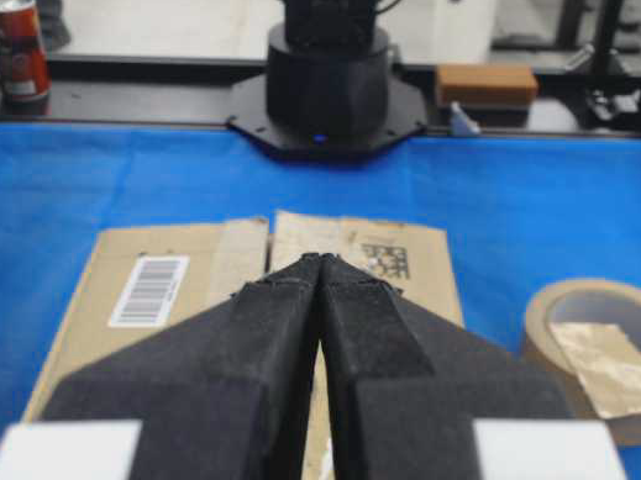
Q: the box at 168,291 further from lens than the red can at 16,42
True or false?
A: false
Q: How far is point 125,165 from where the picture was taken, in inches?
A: 30.1
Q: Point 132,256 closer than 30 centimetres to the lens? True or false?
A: false
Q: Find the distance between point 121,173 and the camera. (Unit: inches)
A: 29.7
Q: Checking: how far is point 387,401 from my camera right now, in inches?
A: 2.7
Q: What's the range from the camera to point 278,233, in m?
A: 0.450
